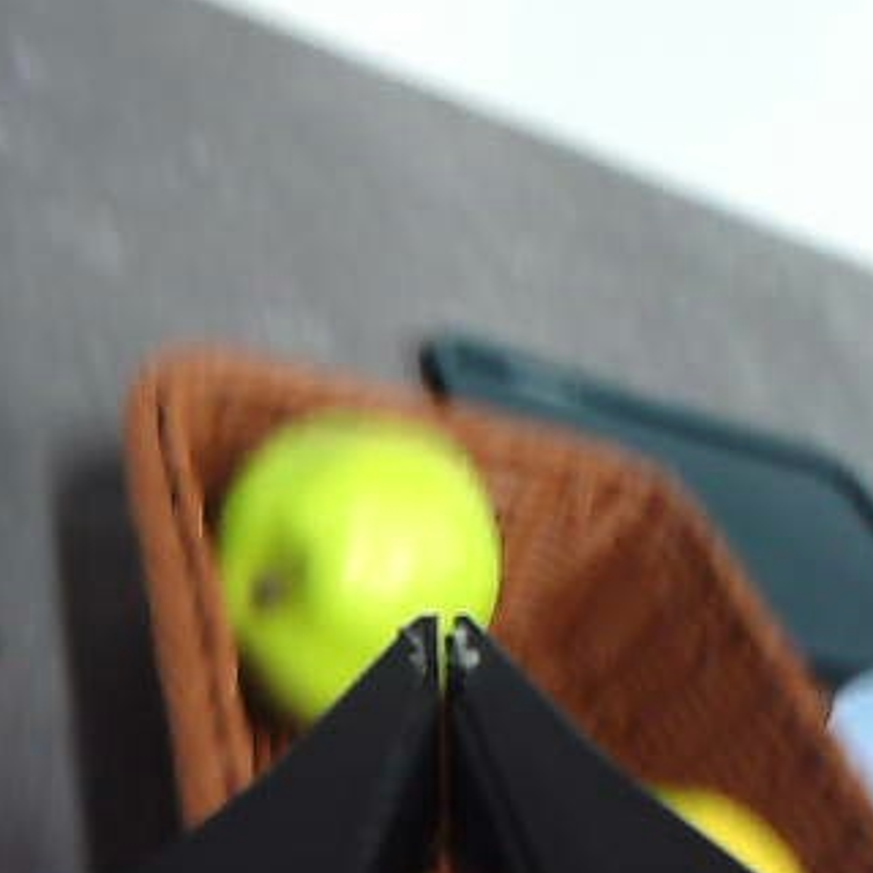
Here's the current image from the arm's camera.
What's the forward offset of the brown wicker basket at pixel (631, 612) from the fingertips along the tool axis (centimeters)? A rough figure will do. 23cm
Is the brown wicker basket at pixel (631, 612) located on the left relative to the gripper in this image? No
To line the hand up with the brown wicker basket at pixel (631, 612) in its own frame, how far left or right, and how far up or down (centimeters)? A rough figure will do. Right: 6cm / down: 13cm
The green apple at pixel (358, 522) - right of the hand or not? No
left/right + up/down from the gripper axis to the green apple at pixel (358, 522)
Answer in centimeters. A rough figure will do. Left: 2cm / down: 5cm
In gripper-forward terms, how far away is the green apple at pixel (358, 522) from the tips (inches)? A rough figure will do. 5in
